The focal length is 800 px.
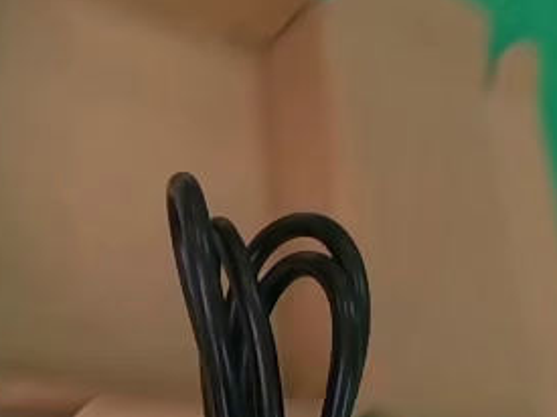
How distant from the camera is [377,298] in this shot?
404 millimetres

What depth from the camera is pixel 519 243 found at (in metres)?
0.530

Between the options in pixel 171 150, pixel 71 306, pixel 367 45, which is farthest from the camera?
pixel 367 45

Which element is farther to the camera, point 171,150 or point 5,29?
point 171,150

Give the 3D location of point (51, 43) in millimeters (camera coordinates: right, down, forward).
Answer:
(-115, -83, 403)

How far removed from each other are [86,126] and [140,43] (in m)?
0.065

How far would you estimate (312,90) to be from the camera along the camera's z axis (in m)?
0.445

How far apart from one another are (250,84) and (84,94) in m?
0.107

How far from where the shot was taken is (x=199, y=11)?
459 mm

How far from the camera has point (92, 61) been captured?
414mm

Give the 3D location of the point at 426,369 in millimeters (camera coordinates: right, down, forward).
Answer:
(76, 84, 410)

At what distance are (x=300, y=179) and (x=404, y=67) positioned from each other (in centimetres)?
10.6

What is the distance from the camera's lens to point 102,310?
365mm

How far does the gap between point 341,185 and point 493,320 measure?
139 mm

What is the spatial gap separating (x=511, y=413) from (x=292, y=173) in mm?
185

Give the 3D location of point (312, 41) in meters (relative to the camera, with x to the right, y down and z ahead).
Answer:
(0.018, -0.092, 0.452)

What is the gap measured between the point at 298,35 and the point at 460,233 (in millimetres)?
151

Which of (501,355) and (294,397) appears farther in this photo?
(501,355)

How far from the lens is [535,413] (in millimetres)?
474

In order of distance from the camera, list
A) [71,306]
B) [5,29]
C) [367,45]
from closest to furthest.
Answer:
[71,306] → [5,29] → [367,45]

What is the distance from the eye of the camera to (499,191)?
53.6cm

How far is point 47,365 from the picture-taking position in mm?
340

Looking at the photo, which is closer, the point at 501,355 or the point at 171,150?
the point at 171,150
